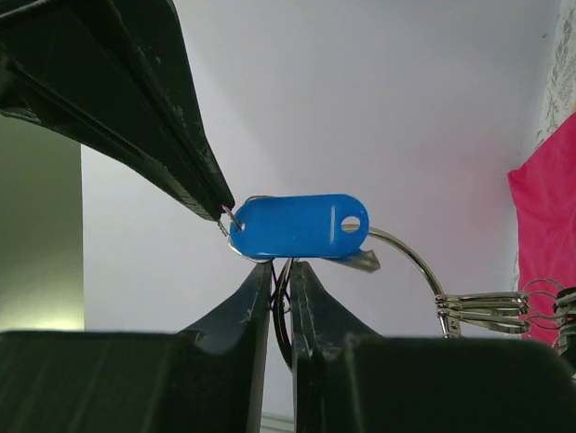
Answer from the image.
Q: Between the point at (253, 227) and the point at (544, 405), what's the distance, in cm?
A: about 10.4 cm
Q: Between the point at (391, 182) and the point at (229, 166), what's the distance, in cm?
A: about 32.7 cm
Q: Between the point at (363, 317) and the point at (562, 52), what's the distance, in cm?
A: about 56.8 cm
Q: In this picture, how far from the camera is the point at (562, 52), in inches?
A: about 21.5 in
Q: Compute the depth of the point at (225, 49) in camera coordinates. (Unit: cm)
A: about 71.1 cm
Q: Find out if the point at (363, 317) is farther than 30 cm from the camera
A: yep
